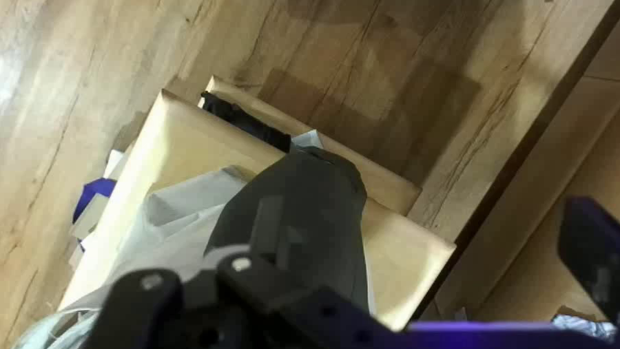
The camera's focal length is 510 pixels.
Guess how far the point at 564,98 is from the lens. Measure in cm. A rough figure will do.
119 centimetres
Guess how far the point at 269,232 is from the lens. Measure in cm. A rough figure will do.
13 centimetres
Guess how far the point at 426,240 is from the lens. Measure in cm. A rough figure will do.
79 centimetres
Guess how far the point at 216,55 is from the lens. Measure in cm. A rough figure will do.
121 centimetres
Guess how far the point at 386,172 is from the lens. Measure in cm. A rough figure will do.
112 centimetres
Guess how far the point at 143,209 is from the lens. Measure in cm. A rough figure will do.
76 centimetres
